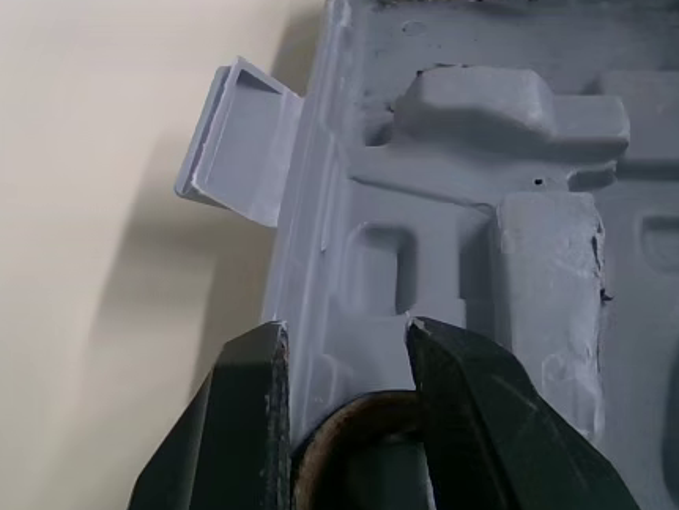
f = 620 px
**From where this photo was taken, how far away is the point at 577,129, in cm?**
~14.3 cm

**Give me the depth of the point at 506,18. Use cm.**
~18.0 cm

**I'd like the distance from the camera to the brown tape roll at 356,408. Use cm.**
~10.0 cm

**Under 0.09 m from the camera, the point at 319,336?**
no

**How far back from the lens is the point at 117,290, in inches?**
~4.8 in

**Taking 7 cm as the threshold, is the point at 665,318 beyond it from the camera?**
yes

